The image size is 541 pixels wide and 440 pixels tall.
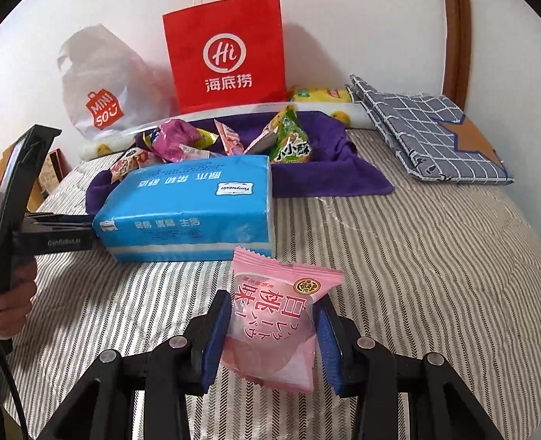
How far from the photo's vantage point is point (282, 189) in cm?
25.4

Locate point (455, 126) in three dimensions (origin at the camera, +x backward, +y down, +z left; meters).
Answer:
(-0.352, -0.197, -0.373)

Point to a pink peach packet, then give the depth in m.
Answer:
[279, 283], 0.104 m

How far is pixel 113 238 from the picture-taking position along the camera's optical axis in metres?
0.177

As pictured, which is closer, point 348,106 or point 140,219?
point 140,219

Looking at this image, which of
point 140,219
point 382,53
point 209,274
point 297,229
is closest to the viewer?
point 140,219

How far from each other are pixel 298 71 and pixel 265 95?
0.511ft

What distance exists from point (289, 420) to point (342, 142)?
281 mm

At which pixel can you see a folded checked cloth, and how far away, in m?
(431,135), 0.333 m

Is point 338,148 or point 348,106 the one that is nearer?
point 338,148

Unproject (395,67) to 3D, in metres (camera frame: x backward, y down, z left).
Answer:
(-0.465, -0.399, -0.317)

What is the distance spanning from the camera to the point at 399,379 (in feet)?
0.188

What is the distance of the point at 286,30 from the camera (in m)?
0.435

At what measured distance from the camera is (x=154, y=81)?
425 mm

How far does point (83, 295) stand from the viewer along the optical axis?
0.171 metres

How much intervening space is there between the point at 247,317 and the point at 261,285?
0.016m

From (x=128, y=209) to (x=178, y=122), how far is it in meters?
0.189

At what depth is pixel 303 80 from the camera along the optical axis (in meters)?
0.516

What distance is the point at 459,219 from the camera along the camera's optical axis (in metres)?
0.220
